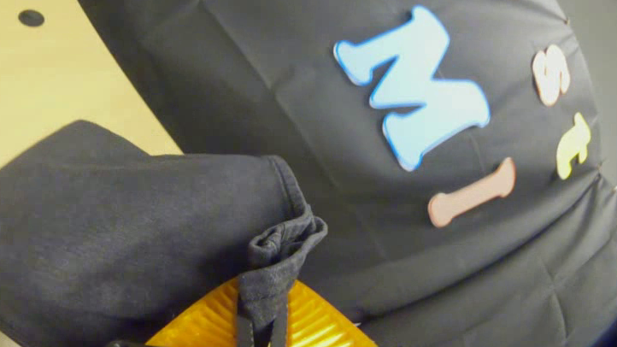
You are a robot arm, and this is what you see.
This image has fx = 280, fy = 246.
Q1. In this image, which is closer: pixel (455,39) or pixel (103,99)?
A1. Pixel (103,99) is closer to the camera.

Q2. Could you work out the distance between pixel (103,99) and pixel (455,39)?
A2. 0.856 metres

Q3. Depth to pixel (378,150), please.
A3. I'd estimate 0.682 metres.

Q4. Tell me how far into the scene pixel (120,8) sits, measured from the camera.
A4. 0.527 metres or so.

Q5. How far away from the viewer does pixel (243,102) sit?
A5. Pixel (243,102) sits about 0.626 metres away.

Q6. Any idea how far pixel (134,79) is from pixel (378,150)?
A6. Roughly 0.692 metres in a straight line.

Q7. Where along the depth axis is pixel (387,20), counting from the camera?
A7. 0.569 metres, roughly.

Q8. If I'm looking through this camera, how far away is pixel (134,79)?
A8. Somewhere near 0.593 metres.

